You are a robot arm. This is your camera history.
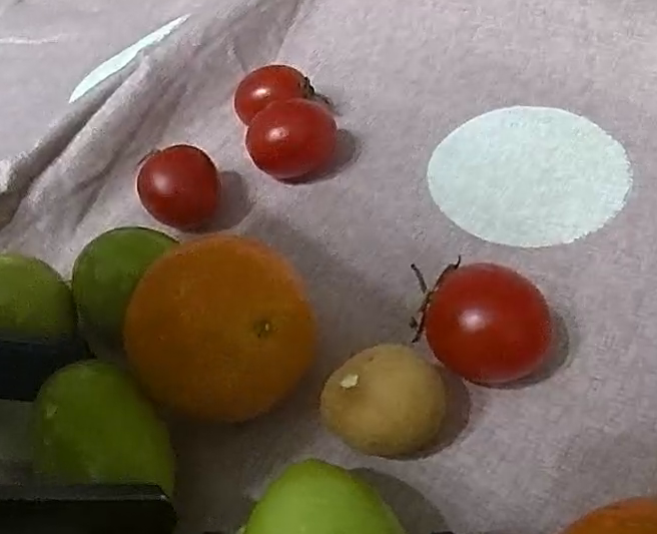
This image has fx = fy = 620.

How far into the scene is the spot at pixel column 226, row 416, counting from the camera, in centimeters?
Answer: Looks like 13.6 centimetres.
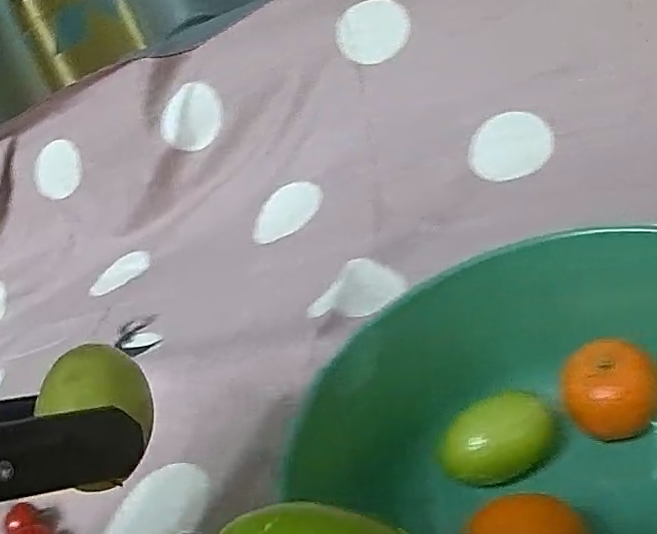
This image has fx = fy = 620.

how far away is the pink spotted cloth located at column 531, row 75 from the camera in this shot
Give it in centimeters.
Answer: Looks like 48.0 centimetres.
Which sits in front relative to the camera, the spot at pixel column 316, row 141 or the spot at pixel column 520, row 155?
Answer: The spot at pixel column 520, row 155 is nearer.
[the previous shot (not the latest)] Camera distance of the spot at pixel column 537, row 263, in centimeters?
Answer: 17.1 centimetres.
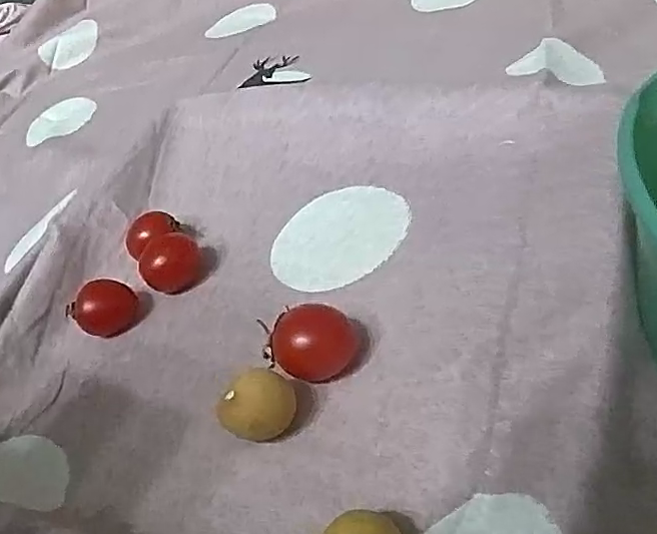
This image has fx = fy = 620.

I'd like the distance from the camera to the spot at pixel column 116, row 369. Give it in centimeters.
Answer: Roughly 26.7 centimetres.
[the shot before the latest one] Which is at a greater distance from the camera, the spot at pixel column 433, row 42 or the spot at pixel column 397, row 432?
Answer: The spot at pixel column 433, row 42 is the farther one.
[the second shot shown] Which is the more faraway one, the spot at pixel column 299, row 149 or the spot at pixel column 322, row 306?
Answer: It would be the spot at pixel column 299, row 149.
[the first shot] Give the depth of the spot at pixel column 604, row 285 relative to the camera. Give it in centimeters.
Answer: Approximately 15.9 centimetres.
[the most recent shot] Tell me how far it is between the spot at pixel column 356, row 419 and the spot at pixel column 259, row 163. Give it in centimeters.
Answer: I'd say 18.0 centimetres.
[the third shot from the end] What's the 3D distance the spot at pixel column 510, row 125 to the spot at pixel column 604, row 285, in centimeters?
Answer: 7.8 centimetres or so.
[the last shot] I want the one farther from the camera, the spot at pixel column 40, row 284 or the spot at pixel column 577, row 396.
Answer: It would be the spot at pixel column 40, row 284.
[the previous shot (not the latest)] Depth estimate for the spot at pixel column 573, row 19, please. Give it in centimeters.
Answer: The depth is 46.5 centimetres.
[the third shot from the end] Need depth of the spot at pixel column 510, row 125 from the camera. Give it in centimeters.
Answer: Close to 21.2 centimetres.
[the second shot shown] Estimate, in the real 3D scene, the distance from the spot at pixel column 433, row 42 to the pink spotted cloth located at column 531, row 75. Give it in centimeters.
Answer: Around 9.4 centimetres.
